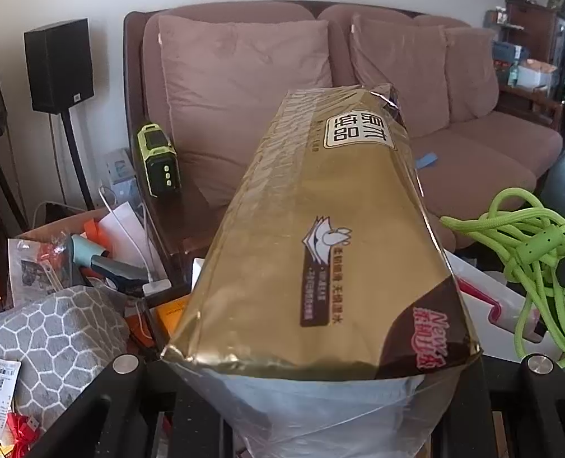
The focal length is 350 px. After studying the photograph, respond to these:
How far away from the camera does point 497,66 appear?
5.879ft

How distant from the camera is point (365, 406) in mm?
55

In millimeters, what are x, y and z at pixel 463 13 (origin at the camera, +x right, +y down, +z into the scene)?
(1134, -1366, 1671)

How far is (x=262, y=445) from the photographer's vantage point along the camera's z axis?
0.244ft

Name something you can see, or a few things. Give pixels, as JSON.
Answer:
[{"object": "gold tissue pack", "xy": [328, 251]}, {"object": "cord", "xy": [547, 251]}]

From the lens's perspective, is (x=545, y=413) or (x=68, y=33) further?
(x=68, y=33)

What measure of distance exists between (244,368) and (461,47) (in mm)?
1718

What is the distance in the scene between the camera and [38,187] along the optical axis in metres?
0.88

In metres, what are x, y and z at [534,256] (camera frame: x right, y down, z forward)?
(0.124, 0.018, 0.140)

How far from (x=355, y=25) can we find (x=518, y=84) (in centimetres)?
155.7

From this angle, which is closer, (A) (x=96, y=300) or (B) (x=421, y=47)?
(A) (x=96, y=300)

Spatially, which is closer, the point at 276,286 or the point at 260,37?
the point at 276,286

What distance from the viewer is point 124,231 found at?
0.74m

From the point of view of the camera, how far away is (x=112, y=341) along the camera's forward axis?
0.39 m

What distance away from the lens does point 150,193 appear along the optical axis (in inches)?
23.08

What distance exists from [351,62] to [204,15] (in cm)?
54.5

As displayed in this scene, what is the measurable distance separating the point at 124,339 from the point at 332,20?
1122mm

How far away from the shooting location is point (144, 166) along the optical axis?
1.805 ft
